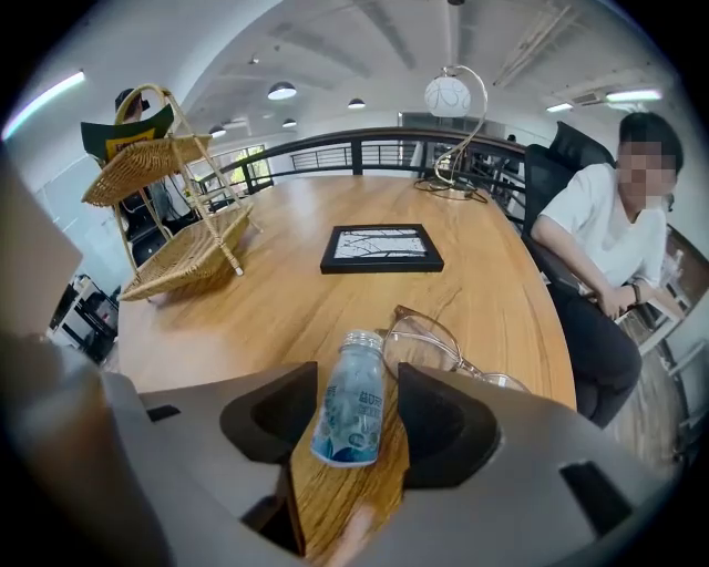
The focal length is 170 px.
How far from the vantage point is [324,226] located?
0.320 meters

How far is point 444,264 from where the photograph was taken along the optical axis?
21.0cm

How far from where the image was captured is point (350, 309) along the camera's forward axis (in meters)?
0.170

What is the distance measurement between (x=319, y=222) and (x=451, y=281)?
27.5 centimetres

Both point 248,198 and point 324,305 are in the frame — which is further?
point 248,198

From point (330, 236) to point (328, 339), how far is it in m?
0.172

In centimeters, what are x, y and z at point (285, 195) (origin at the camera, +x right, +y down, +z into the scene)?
(-26.5, -33.7, 57.1)

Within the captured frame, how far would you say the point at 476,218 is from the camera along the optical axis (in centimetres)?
31.9

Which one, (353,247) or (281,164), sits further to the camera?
(281,164)

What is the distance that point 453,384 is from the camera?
0.062m

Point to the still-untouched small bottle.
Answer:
(352, 419)

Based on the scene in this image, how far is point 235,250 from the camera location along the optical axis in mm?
290

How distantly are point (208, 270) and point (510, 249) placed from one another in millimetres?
468

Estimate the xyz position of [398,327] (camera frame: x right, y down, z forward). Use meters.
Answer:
(0.040, 0.040, 0.150)

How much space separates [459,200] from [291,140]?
23.069ft

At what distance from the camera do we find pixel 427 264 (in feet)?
0.640

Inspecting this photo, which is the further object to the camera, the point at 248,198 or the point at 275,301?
the point at 248,198

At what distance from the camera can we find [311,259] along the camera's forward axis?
0.784ft
